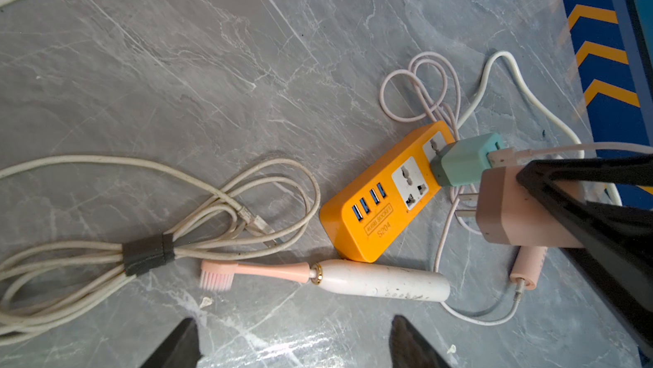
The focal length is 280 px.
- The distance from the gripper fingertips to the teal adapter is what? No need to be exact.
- 21 cm.
